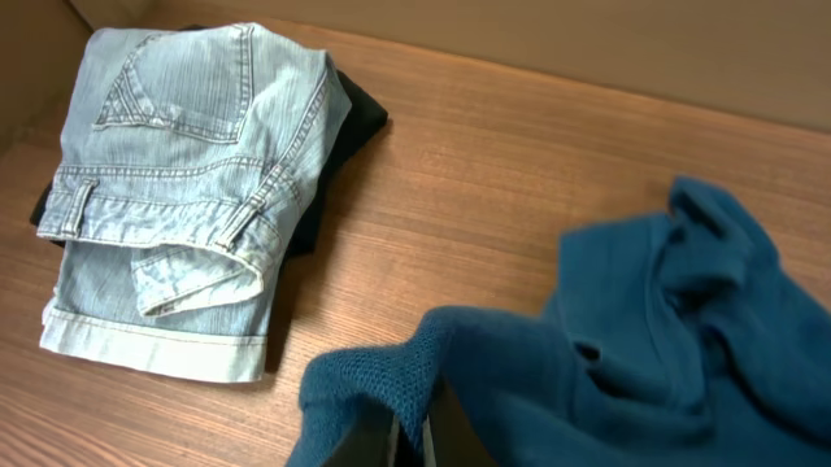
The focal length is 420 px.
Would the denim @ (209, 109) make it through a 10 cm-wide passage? No.
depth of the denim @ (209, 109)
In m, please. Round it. 0.36 m.
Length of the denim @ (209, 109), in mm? 297 mm.
